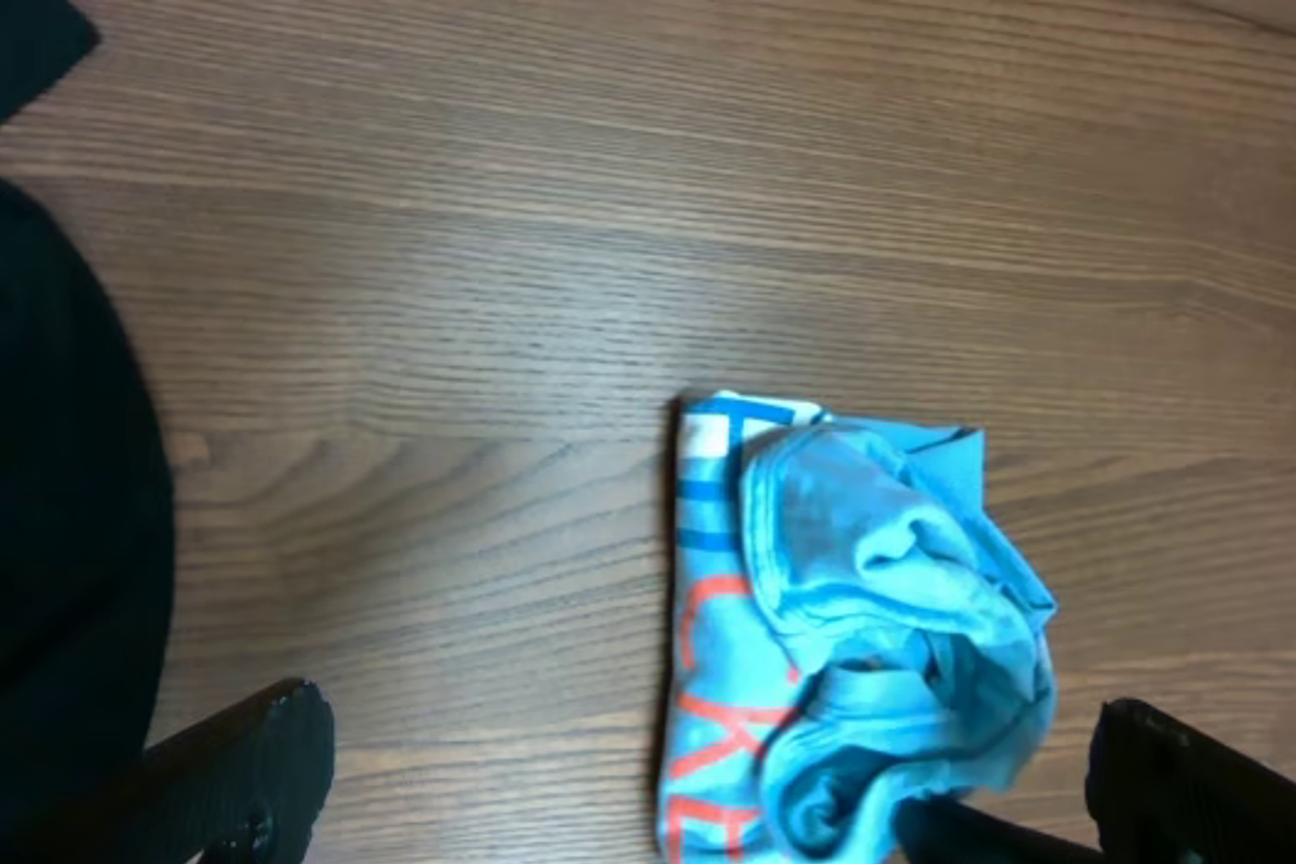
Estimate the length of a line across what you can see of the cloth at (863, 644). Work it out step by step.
Actual span ≈ 16.0 cm
Edge pixels: (675, 635), (1045, 654)
Apparent span = √((1045 - 675)² + (654 - 635)²) = 370 px
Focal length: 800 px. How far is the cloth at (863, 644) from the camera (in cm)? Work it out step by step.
Depth = focal length · actual span / apparent span = 800 · 16.0 / 370 = 34.6 cm
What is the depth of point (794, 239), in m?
0.367
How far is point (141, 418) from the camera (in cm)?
27.6
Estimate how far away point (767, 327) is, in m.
0.365
